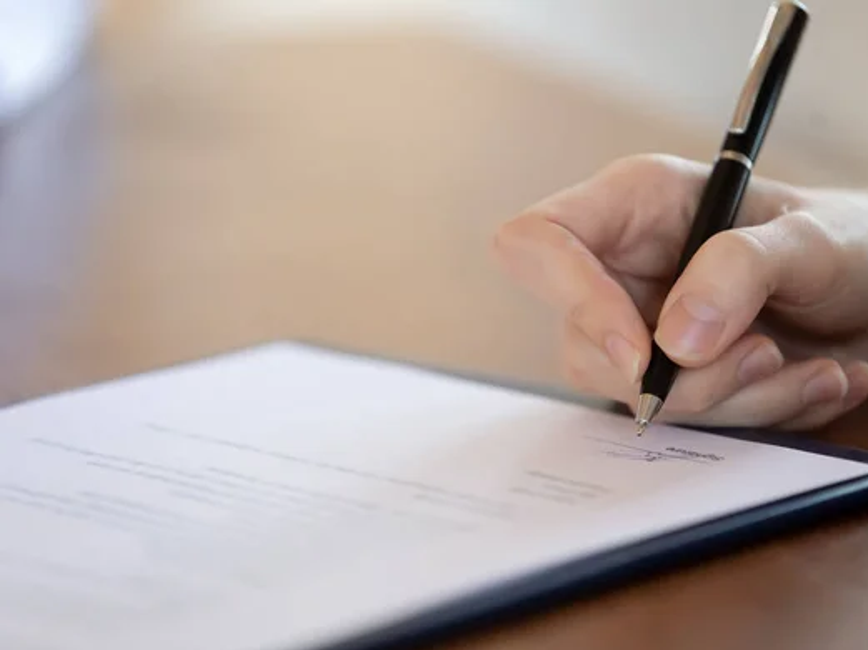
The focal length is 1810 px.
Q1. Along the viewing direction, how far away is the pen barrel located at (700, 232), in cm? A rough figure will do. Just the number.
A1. 52

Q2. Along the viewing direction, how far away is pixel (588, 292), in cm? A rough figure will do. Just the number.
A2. 51

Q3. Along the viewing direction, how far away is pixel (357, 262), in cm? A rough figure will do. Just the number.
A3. 70

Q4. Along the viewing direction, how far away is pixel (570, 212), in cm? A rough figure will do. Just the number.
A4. 54

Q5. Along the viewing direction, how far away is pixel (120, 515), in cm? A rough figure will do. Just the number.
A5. 43

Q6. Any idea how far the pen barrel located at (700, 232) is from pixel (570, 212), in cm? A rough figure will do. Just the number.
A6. 4

